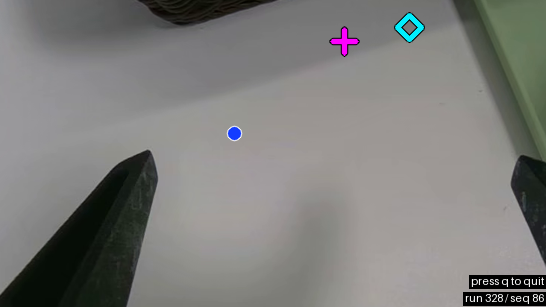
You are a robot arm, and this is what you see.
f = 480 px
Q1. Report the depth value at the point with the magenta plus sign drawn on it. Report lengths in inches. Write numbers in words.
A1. Ten inches.

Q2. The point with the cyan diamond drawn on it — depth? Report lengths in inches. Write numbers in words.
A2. Ten inches.

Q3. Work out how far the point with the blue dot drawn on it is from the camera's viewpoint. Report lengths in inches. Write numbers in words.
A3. Ten inches.

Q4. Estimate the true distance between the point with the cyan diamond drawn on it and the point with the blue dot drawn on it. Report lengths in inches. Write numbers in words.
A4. Four inches.

